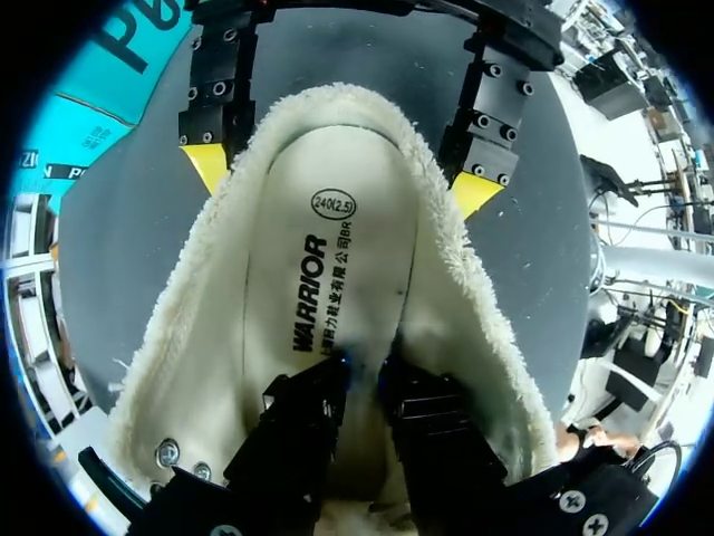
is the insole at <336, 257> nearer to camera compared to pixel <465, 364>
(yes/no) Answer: no
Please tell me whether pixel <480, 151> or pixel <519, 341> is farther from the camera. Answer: pixel <519, 341>
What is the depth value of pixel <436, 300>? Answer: 8.3 cm
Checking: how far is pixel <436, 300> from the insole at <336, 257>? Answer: 4.4 cm
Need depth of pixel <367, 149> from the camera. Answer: 8.8 cm
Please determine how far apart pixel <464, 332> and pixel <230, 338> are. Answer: 9.3 cm
